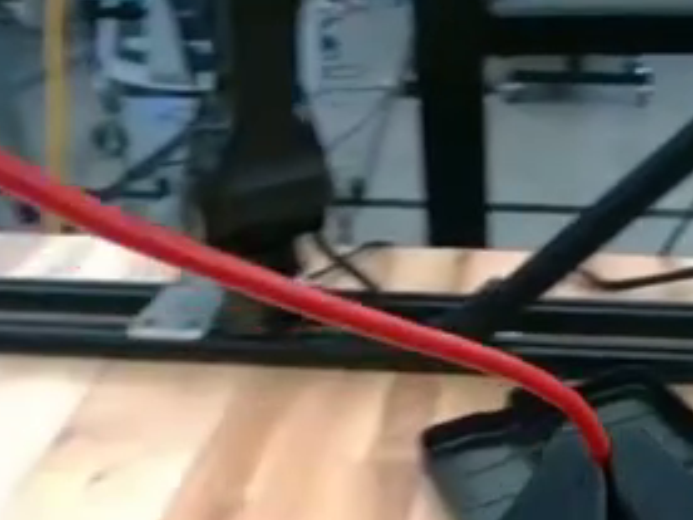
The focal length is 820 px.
Say the depth of pixel (505, 131). Tell me briefly.
=> Measured from the camera, pixel (505, 131) is 320.5 centimeters away.
Which of pixel (169, 280) and pixel (656, 355) is at the front, depth-wise? Tell me briefly.
=> Looking at pixel (169, 280) and pixel (656, 355), what sits nearer the lens is pixel (656, 355).
What's the z-distance of pixel (365, 476) from the camera? Tell me briefly.
=> The range from the camera to pixel (365, 476) is 46.8 centimeters.
What's the camera's distance to pixel (126, 126)? Tell me briefly.
=> From the viewpoint of this photo, pixel (126, 126) is 312.0 centimeters away.
Which is closer to where the photo was taken from, pixel (483, 473) or pixel (475, 237)? Tell me briefly.
=> Between pixel (483, 473) and pixel (475, 237), the lens is nearest to pixel (483, 473).
